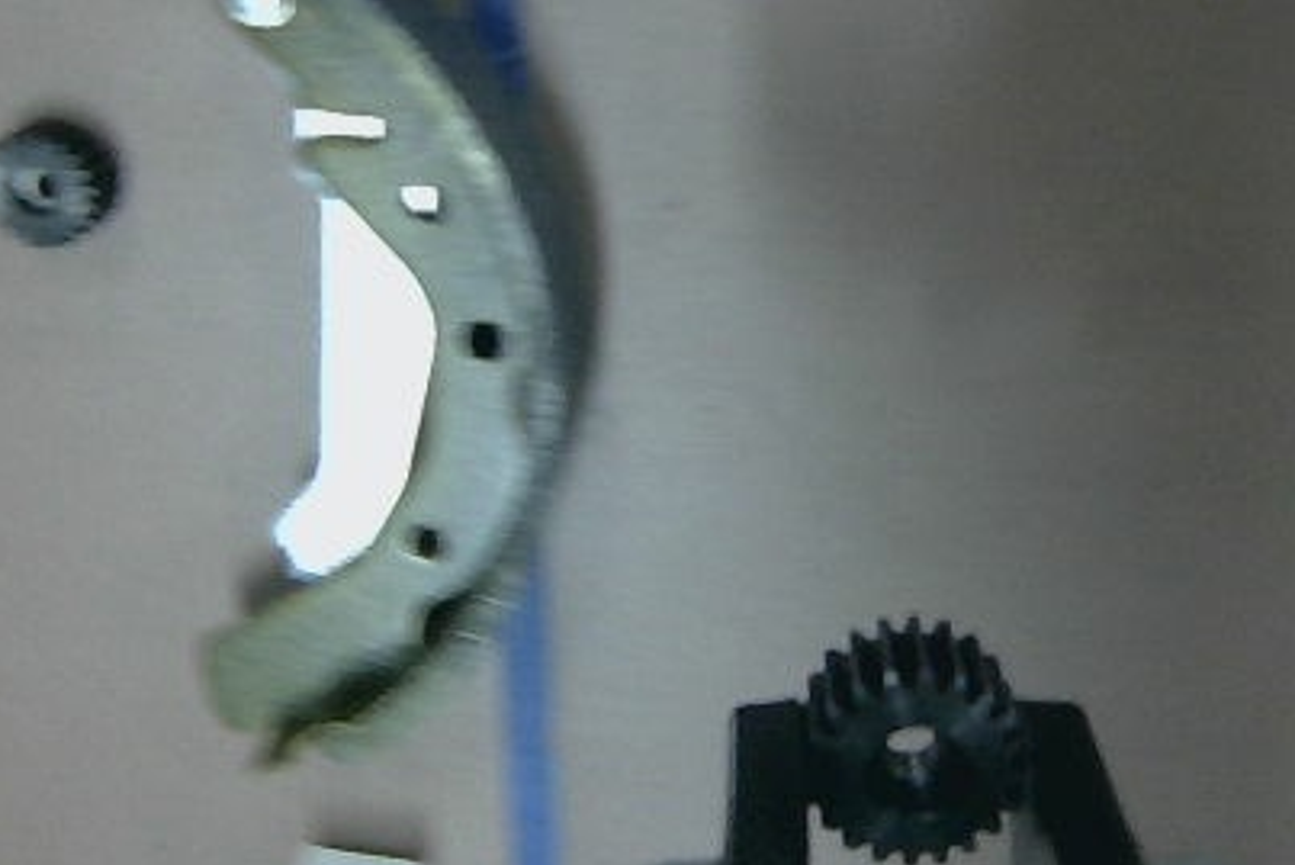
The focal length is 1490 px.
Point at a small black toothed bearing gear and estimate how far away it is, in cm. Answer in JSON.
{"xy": [917, 737], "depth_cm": 15.9}
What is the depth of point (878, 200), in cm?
24.3
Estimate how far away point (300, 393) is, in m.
0.256
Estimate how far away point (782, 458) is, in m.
0.256
